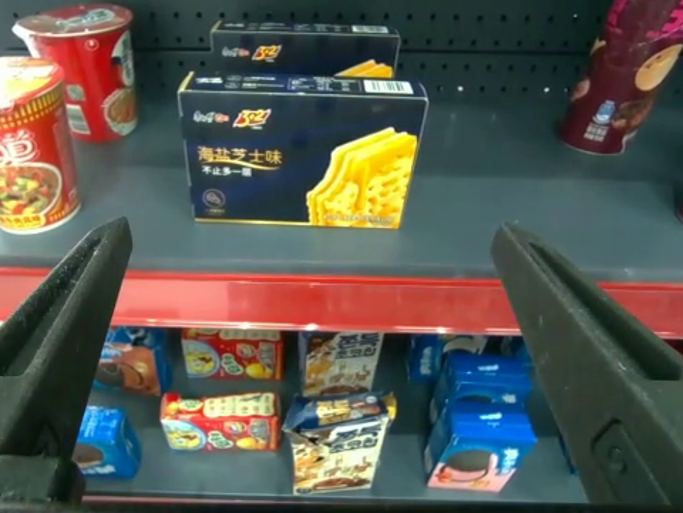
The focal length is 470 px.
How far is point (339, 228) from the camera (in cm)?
34.5
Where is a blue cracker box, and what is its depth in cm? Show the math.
Position in the image: (303, 150)
Endpoints: (184, 145), (416, 155)
Span in the image = sqrt((416 - 184)^2 + (155 - 145)^2) = 232 px
Physical span: about 15.3 cm
Depth = focal length * physical span / span in the image = 470 * 15.3 / 232 = 31.0 cm
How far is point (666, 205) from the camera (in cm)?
38.0
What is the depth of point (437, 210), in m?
0.368
